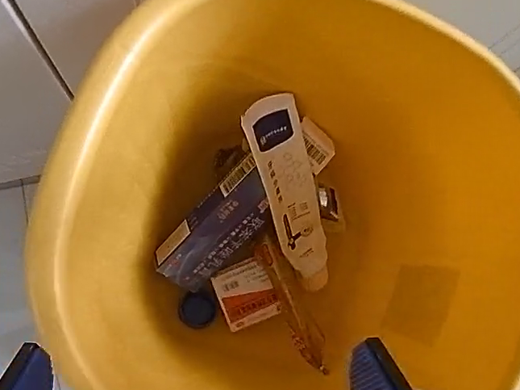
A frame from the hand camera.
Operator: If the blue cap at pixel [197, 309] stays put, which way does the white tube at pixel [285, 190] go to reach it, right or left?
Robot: left
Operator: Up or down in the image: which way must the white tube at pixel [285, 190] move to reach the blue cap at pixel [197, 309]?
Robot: down
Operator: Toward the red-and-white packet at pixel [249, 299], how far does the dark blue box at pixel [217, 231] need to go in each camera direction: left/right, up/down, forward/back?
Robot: right: 2.6 cm, then down: 5.4 cm, then forward: 2.6 cm
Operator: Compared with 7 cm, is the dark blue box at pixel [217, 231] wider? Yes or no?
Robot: no
